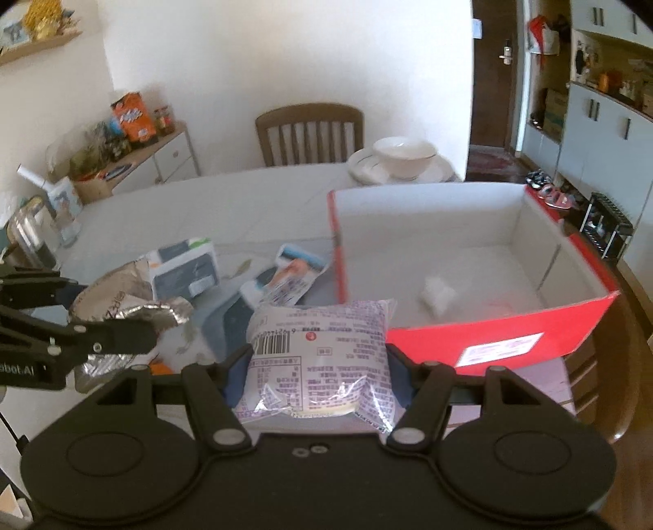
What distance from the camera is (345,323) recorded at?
0.135 m

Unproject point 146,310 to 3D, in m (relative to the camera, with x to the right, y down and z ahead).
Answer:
(-0.093, 0.017, 0.143)

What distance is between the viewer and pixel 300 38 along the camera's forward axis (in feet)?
3.041

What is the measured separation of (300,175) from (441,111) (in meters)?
0.877

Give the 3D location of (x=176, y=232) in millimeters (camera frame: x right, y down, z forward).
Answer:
(-282, -92, 547)

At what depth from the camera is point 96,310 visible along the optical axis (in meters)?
0.133

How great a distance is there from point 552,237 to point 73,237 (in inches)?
39.47

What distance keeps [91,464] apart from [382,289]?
1.189 feet

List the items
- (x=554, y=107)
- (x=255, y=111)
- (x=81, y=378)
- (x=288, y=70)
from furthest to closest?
1. (x=554, y=107)
2. (x=255, y=111)
3. (x=288, y=70)
4. (x=81, y=378)

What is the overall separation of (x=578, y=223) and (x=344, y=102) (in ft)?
6.155

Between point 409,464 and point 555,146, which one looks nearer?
point 409,464

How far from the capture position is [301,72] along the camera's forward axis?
103.6 centimetres

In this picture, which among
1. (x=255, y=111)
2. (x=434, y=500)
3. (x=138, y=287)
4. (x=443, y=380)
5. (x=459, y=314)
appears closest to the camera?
(x=434, y=500)

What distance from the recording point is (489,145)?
257.5cm

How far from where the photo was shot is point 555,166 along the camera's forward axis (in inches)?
73.70

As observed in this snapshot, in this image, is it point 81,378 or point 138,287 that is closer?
point 81,378

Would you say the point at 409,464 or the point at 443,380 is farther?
the point at 443,380

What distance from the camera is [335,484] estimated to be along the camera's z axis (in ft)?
0.140

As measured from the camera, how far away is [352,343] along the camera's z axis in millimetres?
128

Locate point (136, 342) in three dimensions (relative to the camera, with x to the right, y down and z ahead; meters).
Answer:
(-0.097, 0.033, 0.136)

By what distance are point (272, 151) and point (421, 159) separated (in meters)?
0.943

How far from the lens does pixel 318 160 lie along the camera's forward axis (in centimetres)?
126.5

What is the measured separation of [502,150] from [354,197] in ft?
10.230
